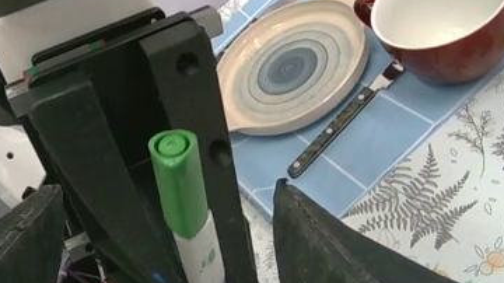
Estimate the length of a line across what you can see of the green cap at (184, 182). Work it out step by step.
True size ~ 1.2 cm
Opposite edges: (159, 187), (203, 180)
Size in pixels = sqrt((203 - 159)**2 + (187 - 180)**2) = 45 px
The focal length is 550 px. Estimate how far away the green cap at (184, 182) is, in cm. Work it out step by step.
Distance = focal length * true size / size in pixels = 550 * 1.2 / 45 = 14.7 cm
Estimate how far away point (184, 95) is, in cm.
18.2
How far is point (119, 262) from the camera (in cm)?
20.8
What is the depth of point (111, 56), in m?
0.182
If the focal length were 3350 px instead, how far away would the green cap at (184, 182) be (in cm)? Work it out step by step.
Distance = focal length * true size / size in pixels = 3350 * 1.2 / 45 = 89.3 cm
